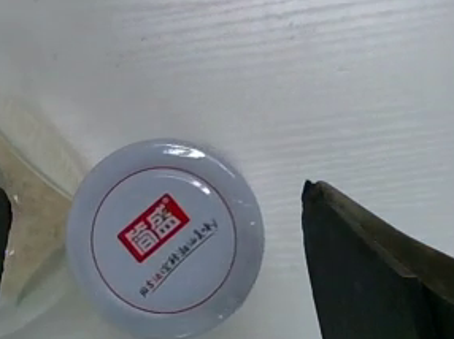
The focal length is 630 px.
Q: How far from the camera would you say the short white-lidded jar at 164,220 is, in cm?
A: 19.1 centimeters
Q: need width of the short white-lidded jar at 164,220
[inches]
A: 2.3 inches
